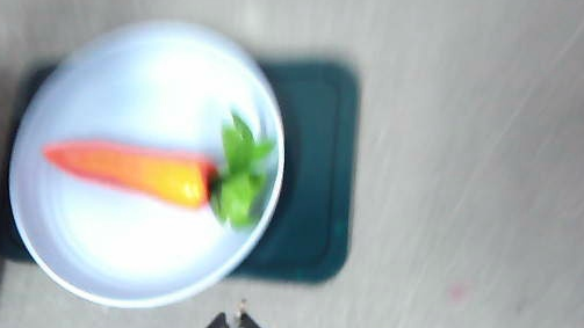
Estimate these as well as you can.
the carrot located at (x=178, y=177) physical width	2.8cm
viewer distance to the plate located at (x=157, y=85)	38.9cm
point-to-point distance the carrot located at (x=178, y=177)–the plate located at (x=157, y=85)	9.5cm
